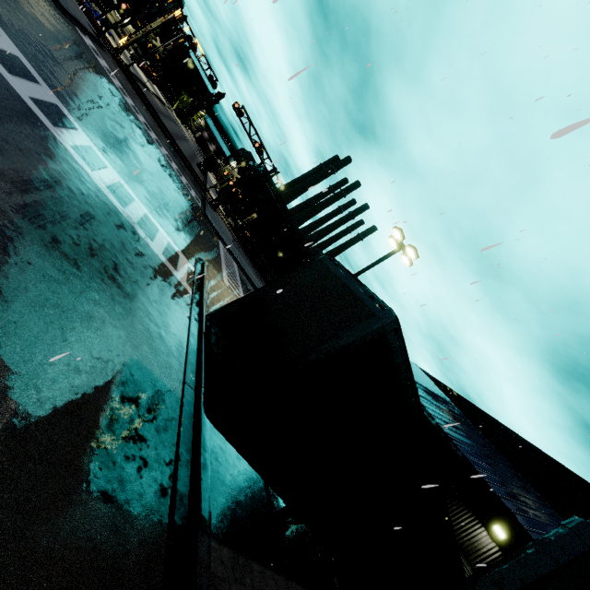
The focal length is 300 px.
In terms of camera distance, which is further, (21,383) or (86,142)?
(86,142)

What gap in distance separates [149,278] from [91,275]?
259 centimetres

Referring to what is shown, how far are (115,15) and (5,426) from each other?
72283 mm

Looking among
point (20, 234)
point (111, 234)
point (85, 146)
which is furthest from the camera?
point (85, 146)

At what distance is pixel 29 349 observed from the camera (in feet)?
13.6

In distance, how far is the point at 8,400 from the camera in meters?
3.56

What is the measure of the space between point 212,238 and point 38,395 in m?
21.5

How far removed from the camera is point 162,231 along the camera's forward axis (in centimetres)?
1289

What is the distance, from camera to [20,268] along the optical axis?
4812mm

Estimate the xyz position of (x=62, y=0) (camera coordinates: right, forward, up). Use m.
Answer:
(-15.98, 20.25, 20.22)

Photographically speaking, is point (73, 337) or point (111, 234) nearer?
point (73, 337)

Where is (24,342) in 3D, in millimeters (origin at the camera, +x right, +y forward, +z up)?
(-3816, 4160, -670)

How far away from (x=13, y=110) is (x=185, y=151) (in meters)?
46.4

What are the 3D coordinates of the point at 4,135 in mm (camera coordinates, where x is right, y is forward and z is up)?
(-6297, 6387, 3463)

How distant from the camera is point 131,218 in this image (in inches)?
409

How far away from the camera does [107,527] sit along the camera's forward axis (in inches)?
149

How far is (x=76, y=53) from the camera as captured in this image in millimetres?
16500

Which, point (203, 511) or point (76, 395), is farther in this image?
point (203, 511)

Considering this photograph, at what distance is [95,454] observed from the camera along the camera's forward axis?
4195 millimetres

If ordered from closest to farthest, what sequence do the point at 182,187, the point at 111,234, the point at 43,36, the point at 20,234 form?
the point at 20,234 → the point at 111,234 → the point at 43,36 → the point at 182,187

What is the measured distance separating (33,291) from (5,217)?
5.12ft

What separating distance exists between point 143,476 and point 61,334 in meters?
2.66

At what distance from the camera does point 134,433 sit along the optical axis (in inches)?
199
